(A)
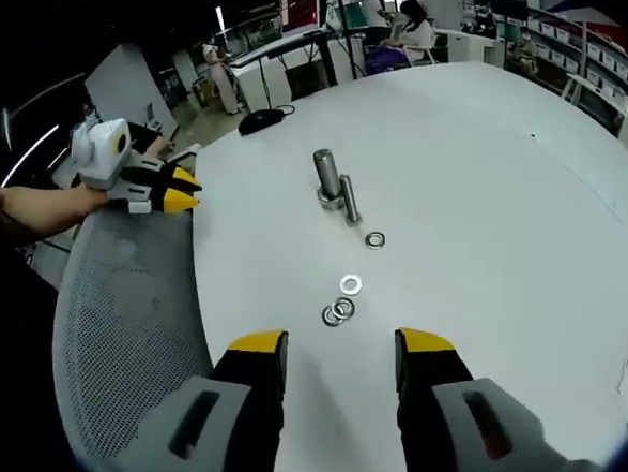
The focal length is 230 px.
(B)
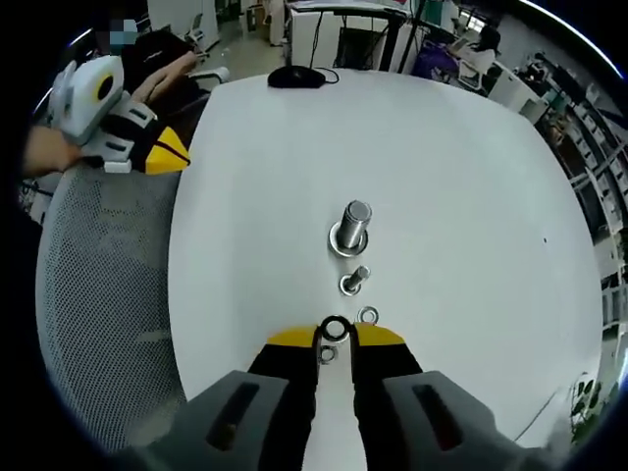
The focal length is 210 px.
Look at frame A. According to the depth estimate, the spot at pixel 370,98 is 0.43 m from the camera.
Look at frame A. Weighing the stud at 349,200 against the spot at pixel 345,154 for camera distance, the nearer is the stud at 349,200.
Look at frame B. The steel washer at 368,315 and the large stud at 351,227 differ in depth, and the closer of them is the large stud.
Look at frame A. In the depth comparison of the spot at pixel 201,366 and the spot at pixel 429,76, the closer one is the spot at pixel 201,366.
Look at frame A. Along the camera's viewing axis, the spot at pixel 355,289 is 0.19 m out.
